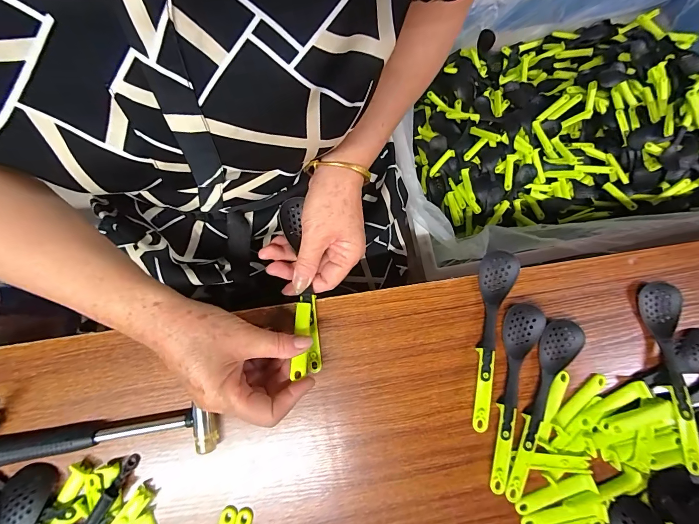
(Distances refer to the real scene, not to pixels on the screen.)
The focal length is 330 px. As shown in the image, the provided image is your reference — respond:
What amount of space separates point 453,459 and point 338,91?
33.9cm

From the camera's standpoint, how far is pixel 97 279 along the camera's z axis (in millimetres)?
253

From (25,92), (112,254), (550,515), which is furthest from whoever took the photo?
(550,515)

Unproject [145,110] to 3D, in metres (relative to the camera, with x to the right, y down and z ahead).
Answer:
(-0.112, -0.084, 0.181)

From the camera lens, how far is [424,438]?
32.4 cm

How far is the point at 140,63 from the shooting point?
164mm

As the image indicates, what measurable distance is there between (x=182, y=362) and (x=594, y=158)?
901mm

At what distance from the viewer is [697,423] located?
320 millimetres

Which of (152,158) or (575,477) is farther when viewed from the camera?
(575,477)

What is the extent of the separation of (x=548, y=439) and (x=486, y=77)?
810 millimetres

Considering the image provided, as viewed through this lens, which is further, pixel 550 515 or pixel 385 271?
pixel 385 271

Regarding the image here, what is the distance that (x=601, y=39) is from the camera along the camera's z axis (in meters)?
0.803

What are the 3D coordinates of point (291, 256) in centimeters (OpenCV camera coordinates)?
(-6.0, -0.5, 34.4)

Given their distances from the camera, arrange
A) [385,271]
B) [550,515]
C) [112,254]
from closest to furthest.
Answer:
[112,254] → [550,515] → [385,271]

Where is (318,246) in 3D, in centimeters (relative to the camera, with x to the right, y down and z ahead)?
(-3.0, -1.4, 31.1)

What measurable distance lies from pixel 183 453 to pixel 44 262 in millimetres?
207

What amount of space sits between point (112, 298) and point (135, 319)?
2.4 centimetres

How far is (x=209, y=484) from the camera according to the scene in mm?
312

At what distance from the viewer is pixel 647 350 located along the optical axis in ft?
1.152

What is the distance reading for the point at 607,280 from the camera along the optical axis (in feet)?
1.186

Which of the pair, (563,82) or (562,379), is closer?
(562,379)

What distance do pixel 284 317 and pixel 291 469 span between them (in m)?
0.145

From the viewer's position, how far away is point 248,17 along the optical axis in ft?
0.543
